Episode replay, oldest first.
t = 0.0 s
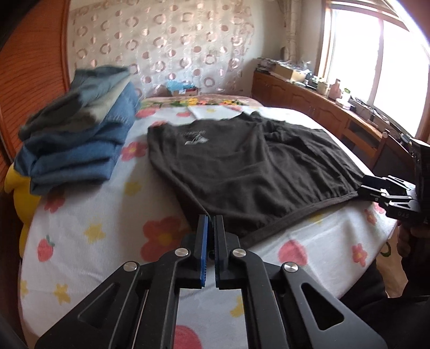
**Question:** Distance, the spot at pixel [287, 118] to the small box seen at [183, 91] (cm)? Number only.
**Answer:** 168.3

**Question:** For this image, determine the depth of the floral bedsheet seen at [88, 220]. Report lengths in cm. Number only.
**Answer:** 15.6

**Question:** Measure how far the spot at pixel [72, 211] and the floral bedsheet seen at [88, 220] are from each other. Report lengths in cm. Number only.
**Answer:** 3.7

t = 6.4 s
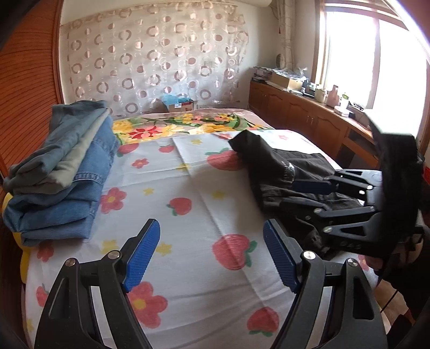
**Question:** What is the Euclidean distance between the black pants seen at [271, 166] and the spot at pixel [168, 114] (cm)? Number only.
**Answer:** 133.2

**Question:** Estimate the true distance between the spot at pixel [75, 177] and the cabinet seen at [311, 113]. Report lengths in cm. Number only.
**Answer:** 178.4

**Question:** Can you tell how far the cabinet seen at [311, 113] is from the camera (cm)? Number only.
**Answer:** 132.7

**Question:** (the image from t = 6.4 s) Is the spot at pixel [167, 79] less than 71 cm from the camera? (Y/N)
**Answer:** N

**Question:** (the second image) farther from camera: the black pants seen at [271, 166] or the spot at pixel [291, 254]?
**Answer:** black pants seen at [271, 166]

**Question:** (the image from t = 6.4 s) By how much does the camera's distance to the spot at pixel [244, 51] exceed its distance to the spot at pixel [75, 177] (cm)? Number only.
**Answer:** 153.5

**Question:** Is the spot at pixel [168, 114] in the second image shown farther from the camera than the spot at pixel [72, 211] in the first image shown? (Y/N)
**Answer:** Y

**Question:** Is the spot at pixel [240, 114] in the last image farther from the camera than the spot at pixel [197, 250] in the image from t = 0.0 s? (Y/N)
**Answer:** Y

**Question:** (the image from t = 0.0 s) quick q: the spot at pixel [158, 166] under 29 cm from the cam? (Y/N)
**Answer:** Y

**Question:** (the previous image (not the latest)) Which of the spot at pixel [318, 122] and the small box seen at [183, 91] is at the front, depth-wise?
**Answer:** spot at pixel [318, 122]

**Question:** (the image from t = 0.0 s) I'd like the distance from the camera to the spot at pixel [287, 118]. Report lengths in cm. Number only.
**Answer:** 42.6

